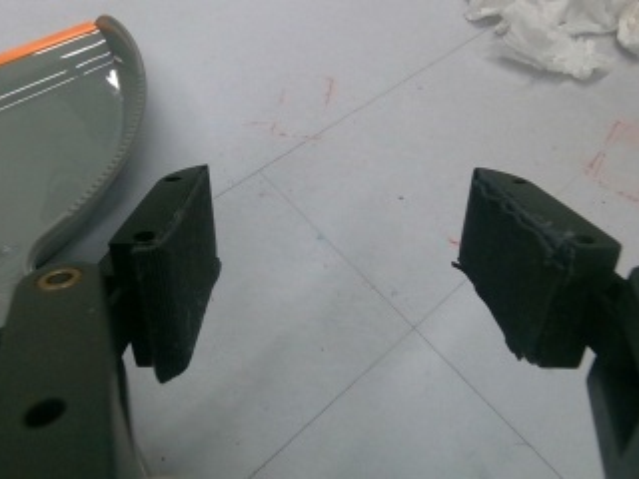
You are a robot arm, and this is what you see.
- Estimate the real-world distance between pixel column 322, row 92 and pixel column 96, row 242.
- about 0.126 metres
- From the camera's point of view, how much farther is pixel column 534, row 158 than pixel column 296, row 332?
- about 0.044 metres
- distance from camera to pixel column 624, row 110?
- about 0.215 metres
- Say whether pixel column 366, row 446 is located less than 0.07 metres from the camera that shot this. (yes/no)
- no
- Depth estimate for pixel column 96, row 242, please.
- about 0.170 metres
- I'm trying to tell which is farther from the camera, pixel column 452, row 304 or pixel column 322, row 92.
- pixel column 322, row 92
